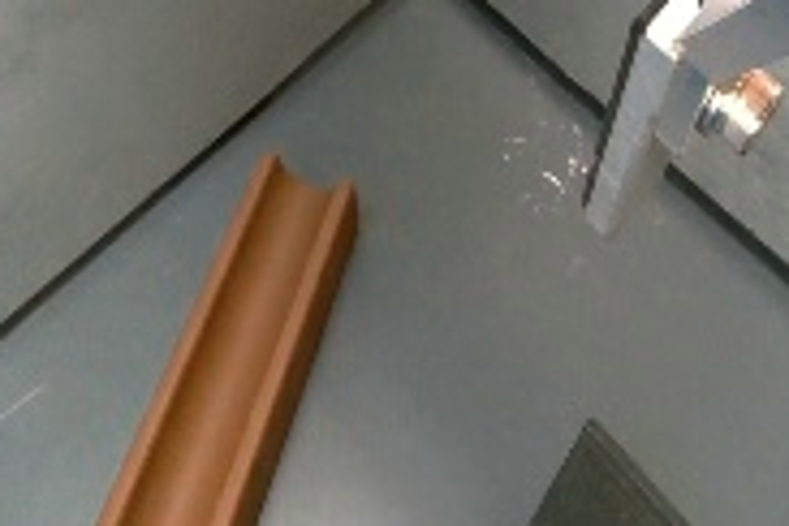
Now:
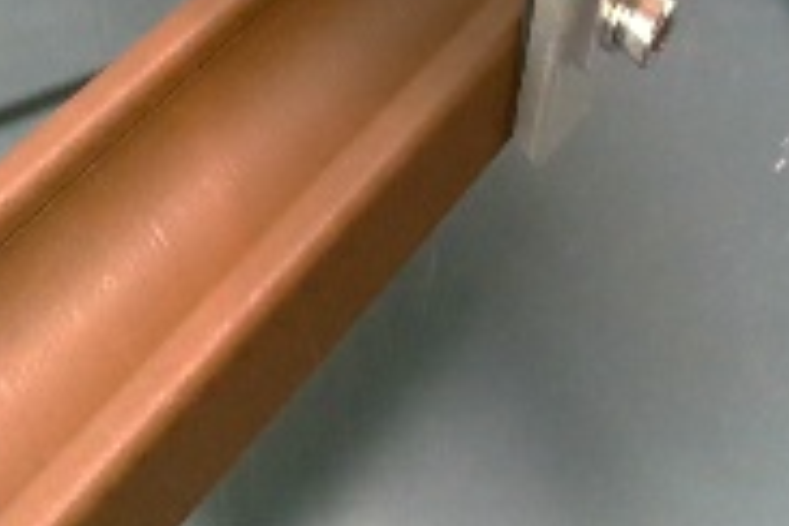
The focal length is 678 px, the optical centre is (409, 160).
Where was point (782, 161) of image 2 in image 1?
[507, 152]
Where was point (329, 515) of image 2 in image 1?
[266, 517]
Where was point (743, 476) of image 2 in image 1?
[517, 361]
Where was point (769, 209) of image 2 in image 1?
[504, 187]
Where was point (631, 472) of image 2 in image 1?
[450, 393]
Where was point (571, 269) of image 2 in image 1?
[388, 285]
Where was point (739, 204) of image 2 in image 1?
[486, 193]
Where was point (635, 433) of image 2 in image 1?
[448, 368]
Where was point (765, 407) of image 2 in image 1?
[522, 313]
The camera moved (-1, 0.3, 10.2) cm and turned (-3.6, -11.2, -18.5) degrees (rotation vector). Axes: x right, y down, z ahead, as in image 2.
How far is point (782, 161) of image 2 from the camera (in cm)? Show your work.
In image 1: (507, 152)
Lens distortion: small
Without the rotation = (507, 152) rotated by (3.6, 11.2, 18.5) degrees = (650, 164)
Parallax in x = 650 − 782 = -132 px
Pixels from centre = 650 − 409 = 241 px
Depth = (focal length × move right − pixels from centre × move ahead) ÷ parallax = (678 × (-1) − 241 × 10.2) ÷ (-132) = (-678 − 2458.2) ÷ (-132) = -3136.2 ÷ (-132) = 23.8 cm
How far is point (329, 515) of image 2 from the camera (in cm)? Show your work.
In image 1: (266, 517)
Lens distortion: small, but non-square pixels can throw off triangulation
Estimated depth ≈ 18.4 cm
